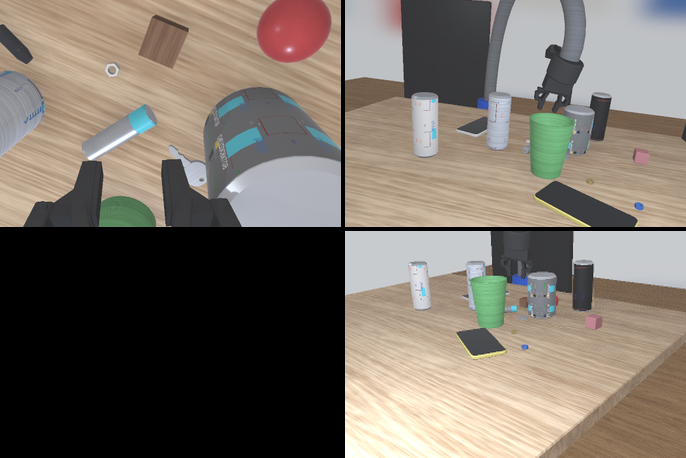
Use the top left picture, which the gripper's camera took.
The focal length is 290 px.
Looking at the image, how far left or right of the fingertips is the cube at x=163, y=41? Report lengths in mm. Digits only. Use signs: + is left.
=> -20
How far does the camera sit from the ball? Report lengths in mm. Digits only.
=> 160
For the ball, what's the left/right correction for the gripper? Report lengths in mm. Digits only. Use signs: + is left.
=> -89
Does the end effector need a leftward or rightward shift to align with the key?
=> right
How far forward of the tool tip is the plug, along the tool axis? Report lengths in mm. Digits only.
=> 116
